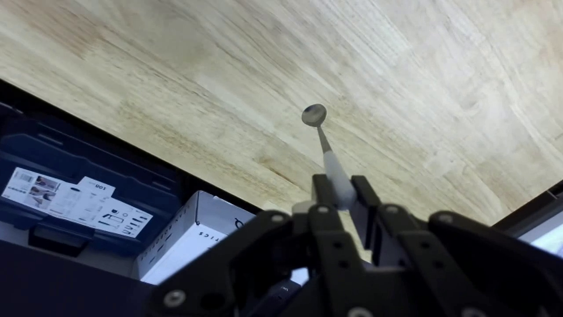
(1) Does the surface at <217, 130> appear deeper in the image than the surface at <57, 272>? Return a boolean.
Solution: False
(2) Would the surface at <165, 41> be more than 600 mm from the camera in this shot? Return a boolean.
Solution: False
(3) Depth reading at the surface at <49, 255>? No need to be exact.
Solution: The picture puts the surface at <49, 255> at a depth of 738 mm.
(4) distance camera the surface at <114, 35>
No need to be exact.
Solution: Seen from the camera, the surface at <114, 35> lies at a depth of 344 mm.
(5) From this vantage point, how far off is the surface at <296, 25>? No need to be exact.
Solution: The camera sees the surface at <296, 25> at a depth of 369 mm.
